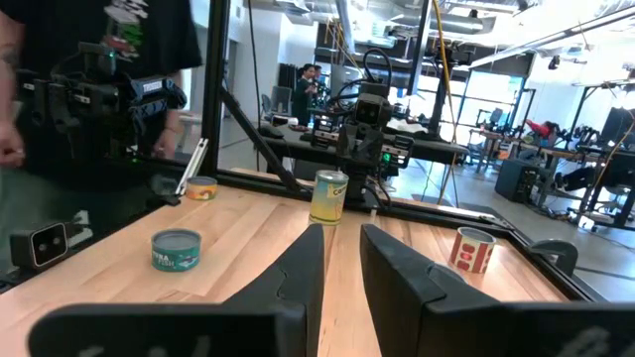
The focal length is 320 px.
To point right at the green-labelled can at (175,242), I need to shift 20.2 centimetres to the left and 17.8 centimetres down.
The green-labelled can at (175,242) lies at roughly 43.8 centimetres from the camera.
